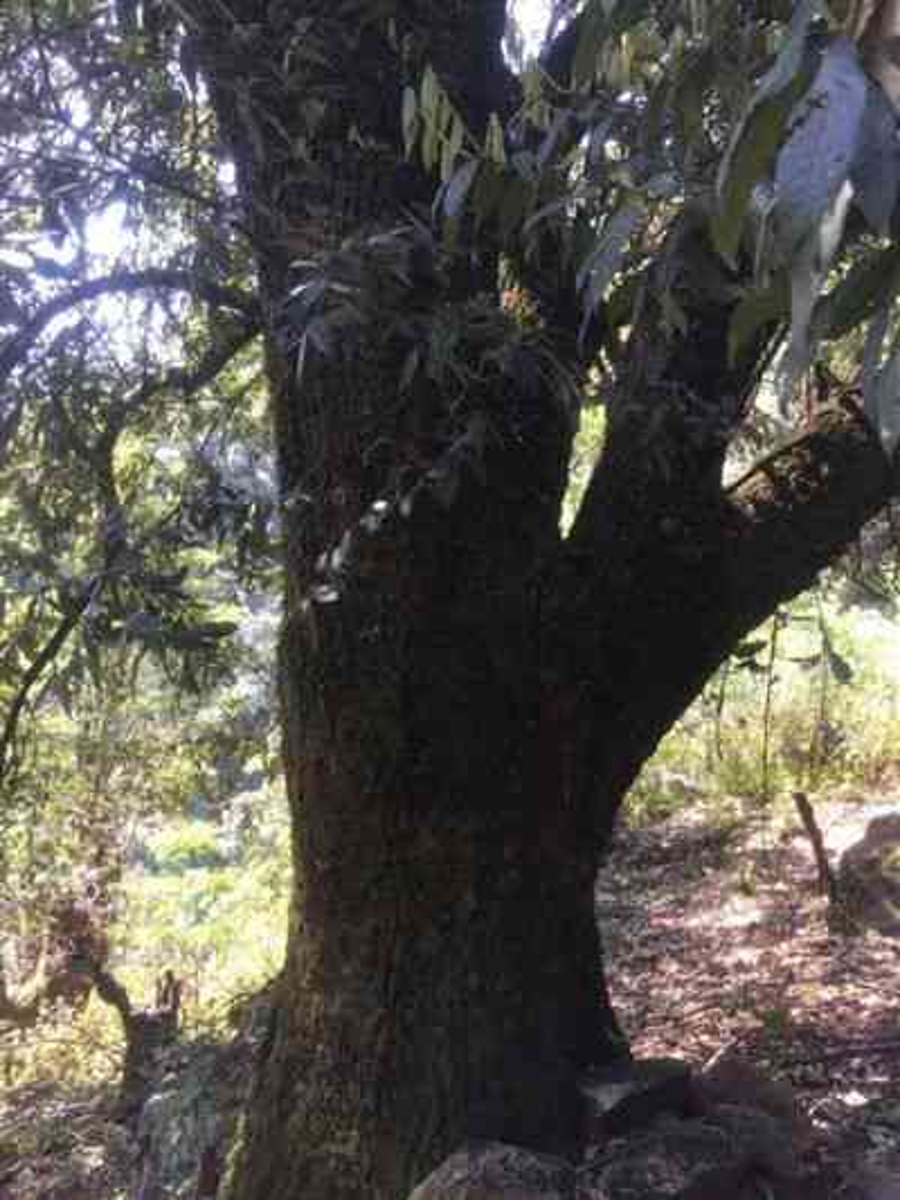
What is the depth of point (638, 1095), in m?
2.619
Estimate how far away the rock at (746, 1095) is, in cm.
292.0
